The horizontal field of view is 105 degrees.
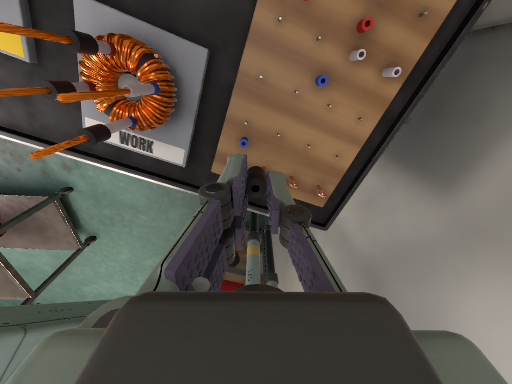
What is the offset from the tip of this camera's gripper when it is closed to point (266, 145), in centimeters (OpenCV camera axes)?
(1.6, -7.3, 16.9)

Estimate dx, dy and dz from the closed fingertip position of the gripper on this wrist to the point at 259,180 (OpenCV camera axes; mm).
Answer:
(2, -9, 2)

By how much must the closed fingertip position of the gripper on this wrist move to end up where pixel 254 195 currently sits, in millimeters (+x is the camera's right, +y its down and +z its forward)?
(-2, 1, 8)

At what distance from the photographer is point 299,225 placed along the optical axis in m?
0.093

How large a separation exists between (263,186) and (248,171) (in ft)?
0.066

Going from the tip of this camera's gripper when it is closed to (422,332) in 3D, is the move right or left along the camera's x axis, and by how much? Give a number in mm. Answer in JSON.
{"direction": "right", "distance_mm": 32}

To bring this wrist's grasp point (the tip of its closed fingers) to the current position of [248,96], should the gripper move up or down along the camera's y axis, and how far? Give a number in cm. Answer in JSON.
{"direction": "up", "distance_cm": 13.1}

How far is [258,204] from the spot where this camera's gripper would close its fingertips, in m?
0.235

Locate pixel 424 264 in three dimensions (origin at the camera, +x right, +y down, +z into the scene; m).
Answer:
(0.363, 0.156, 0.424)

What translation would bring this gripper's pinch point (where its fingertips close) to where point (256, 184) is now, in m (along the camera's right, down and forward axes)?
(0.000, -0.006, 0.003)

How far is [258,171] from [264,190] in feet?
0.052

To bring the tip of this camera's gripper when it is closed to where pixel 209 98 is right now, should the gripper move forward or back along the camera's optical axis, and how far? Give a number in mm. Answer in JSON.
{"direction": "forward", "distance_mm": 143}

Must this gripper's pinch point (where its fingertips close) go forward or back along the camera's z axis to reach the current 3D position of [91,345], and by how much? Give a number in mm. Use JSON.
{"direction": "back", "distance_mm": 97}

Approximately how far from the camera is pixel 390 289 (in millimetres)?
479

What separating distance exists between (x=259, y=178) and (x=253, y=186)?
13mm

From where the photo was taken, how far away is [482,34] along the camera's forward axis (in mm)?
452

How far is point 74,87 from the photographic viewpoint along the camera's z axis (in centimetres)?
19.3

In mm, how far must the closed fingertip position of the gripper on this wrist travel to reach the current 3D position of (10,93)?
200

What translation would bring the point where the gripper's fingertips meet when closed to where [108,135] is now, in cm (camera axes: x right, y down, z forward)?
(-14.5, -5.6, 5.9)

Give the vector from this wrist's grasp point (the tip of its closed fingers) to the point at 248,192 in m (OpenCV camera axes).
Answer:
(-0.006, -0.001, 0.006)
